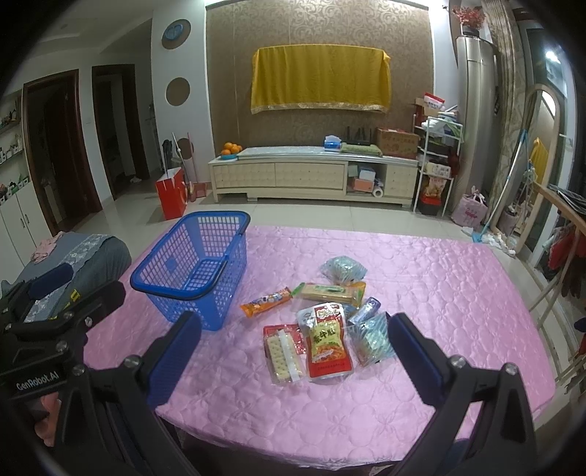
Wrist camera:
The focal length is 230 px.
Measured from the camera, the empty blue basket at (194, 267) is 52.6 cm away.
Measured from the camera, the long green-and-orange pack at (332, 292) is 41.8 cm away.
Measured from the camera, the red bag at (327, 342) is 33.8 cm away.
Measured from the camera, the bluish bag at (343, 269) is 46.0 cm away.
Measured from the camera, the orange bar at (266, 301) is 41.2 cm away.
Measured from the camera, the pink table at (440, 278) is 46.6 cm away.
